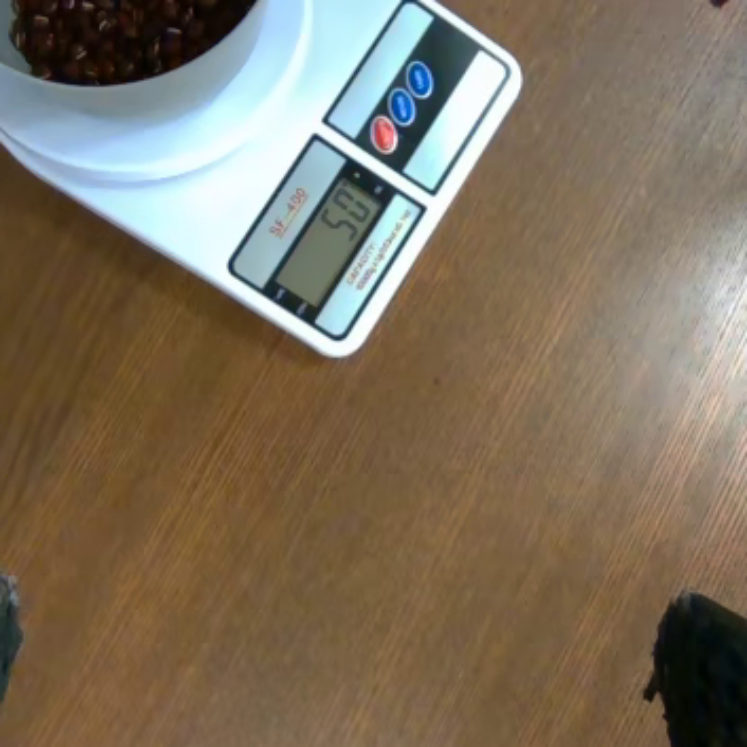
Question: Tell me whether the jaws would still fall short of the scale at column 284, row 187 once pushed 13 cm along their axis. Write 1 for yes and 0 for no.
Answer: 1

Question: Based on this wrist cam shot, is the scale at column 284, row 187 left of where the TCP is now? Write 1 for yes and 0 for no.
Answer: 1

